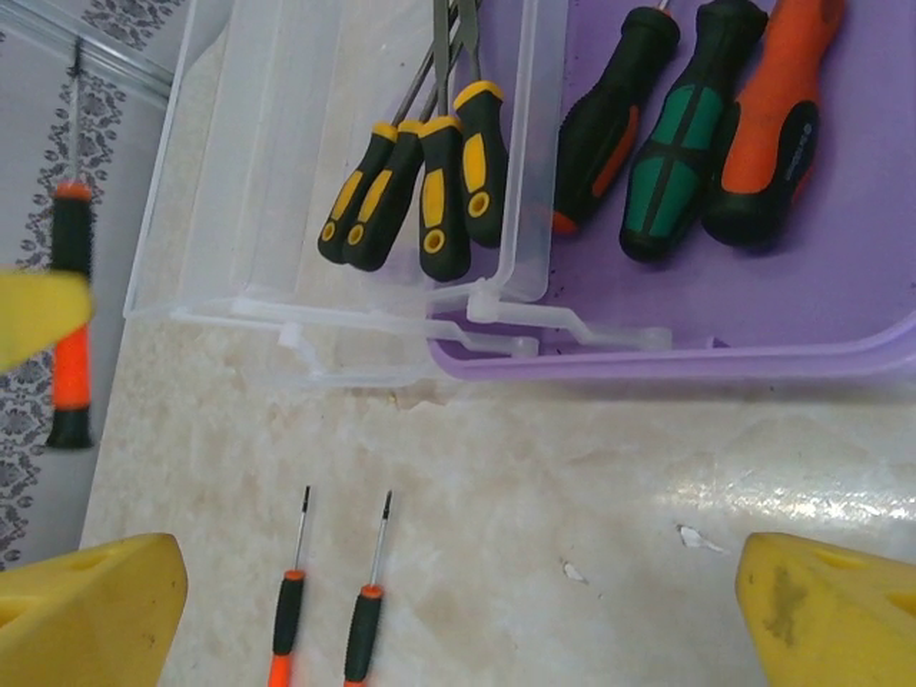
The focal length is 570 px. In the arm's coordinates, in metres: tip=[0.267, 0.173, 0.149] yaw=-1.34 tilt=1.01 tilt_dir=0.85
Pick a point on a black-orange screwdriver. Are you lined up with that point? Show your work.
Black-orange screwdriver: at (770, 128)
Where the gripper would land if lowered vertically: (733, 544)
Error right in the image ≈ 0.040 m
Error up in the image ≈ 0.128 m
Image right, in the arm's axes = (cos(yaw), sin(yaw)) = (cos(-1.34), sin(-1.34)) = (0.229, -0.973)
Image up, in the arm's axes = (-sin(yaw), cos(yaw)) = (0.973, 0.229)
Move = error right · image right + error up · image up = 0.040 · (0.229, -0.973) + 0.128 · (0.973, 0.229) = (0.134, -0.010) m
Goal = tip + move = (0.267, 0.173) + (0.134, -0.010) = (0.401, 0.163) m
Distance to move = √(0.134² + (-0.010)²) = 0.134 m
Lined up (within 0.02 m)? 0.134 ≥ 0.02, so no
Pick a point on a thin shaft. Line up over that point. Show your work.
Thin shaft: at (379, 543)
Where the gripper would land if lowered vertically: (733, 544)
Error right in the image ≈ -0.178 m
Error up in the image ≈ -0.002 m
Image right, in the arm's axes = (cos(yaw), sin(yaw)) = (cos(-1.34), sin(-1.34)) = (0.229, -0.973)
Image up, in the arm's axes = (-sin(yaw), cos(yaw)) = (0.973, 0.229)
Move = error right · image right + error up · image up = -0.178 · (0.229, -0.973) + (-0.002) · (0.973, 0.229) = (-0.043, 0.173) m
Goal = tip + move = (0.267, 0.173) + (-0.043, 0.173) = (0.224, 0.346) m
Distance to move = √((-0.043)² + 0.173²) = 0.178 m
Lined up to begin with (within 0.02 m)? 0.178 ≥ 0.02, so no
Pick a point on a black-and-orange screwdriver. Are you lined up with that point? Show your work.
Black-and-orange screwdriver: at (367, 614)
Where the gripper would land if lowered vertically: (733, 544)
Error right in the image ≈ -0.180 m
Error up in the image ≈ -0.037 m
Image right, in the arm's axes = (cos(yaw), sin(yaw)) = (cos(-1.34), sin(-1.34)) = (0.229, -0.973)
Image up, in the arm's axes = (-sin(yaw), cos(yaw)) = (0.973, 0.229)
Move = error right · image right + error up · image up = -0.180 · (0.229, -0.973) + (-0.037) · (0.973, 0.229) = (-0.077, 0.167) m
Goal = tip + move = (0.267, 0.173) + (-0.077, 0.167) = (0.190, 0.340) m
Distance to move = √((-0.077)² + 0.167²) = 0.184 m
Lined up (within 0.02 m)? 0.184 ≥ 0.02, so no
